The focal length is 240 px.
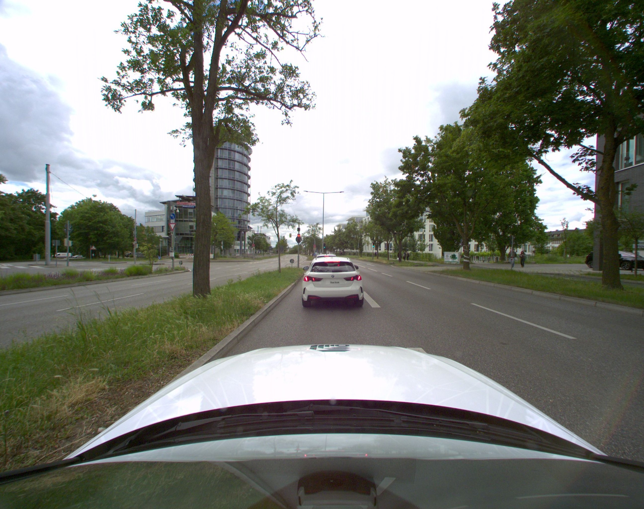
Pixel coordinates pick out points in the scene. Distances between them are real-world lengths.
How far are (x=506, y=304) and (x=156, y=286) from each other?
15.1 m

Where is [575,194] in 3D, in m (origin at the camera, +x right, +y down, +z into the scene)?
(8.89, -2.05, 8.61)

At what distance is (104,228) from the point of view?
46602 millimetres

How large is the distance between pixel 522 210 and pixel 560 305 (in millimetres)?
27613

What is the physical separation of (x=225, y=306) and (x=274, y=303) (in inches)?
72.2

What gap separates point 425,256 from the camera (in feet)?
123

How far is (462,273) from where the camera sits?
48.1 feet

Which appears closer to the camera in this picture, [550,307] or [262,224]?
[550,307]

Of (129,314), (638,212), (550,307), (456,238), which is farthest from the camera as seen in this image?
(456,238)

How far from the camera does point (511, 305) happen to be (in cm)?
693

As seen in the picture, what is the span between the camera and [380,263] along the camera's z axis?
33.0m

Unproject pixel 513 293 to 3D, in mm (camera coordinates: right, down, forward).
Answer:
(6905, 1471, 8904)

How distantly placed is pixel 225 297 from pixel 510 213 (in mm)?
33148

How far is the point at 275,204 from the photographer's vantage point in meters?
15.7

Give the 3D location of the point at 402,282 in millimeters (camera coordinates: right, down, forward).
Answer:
(3959, 1533, 12533)

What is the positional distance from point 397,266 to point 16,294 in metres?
26.9

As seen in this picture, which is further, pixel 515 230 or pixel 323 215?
pixel 323 215

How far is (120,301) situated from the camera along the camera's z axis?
8.19m

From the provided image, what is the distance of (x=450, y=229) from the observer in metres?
30.4

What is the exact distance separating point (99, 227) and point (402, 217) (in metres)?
56.5

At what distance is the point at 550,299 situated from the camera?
25.2 feet

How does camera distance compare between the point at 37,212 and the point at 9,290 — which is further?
the point at 37,212

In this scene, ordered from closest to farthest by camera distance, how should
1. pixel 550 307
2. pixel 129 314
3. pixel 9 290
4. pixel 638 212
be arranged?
pixel 129 314, pixel 550 307, pixel 9 290, pixel 638 212
